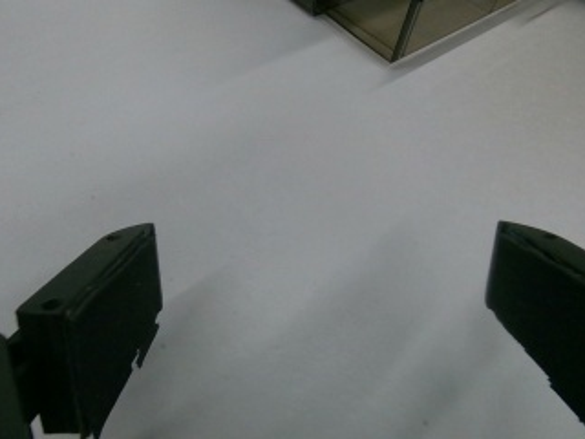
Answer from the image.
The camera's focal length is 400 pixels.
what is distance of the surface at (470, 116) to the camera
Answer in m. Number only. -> 0.172
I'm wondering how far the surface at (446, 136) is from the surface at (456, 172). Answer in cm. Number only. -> 2.0
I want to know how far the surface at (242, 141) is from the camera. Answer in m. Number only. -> 0.152
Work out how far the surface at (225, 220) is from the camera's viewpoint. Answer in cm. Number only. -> 13.2
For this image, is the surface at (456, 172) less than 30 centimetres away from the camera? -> Yes.
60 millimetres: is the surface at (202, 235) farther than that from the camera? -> Yes.
